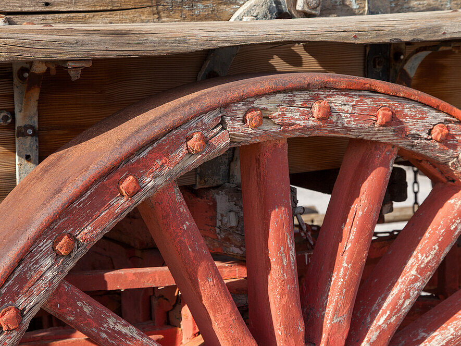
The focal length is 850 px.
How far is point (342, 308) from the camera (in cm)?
213.4
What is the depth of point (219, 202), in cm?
233.2
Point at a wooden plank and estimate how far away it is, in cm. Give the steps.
Pixel: (146, 276)
Endpoints: (67, 280), (246, 271)
Span in pixels = √((246 − 67)² + (280 − 271)²) = 179 px
Actual span ≈ 47.7 cm
Depth = focal length × actual span ÷ span in pixels = 850 × 47.7 ÷ 179 = 226.5 cm
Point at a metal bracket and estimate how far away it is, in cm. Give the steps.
Pixel: (30, 108)
Endpoints: (16, 183), (44, 62)
Span in pixels = √((44 − 16)² + (183 − 62)²) = 124 px
Actual span ≈ 30.0 cm
Depth = focal length × actual span ÷ span in pixels = 850 × 30.0 ÷ 124 = 205.6 cm
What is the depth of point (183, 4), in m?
2.121
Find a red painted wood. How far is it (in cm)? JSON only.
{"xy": [270, 248], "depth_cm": 203.8}
